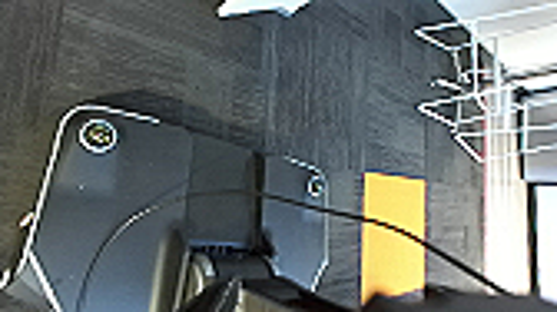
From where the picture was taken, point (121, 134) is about 0.56 m away.
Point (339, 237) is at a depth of 1.35 m.
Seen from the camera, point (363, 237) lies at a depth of 1.48 m.
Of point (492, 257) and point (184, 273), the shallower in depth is point (184, 273).
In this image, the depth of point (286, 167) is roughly 0.82 m.
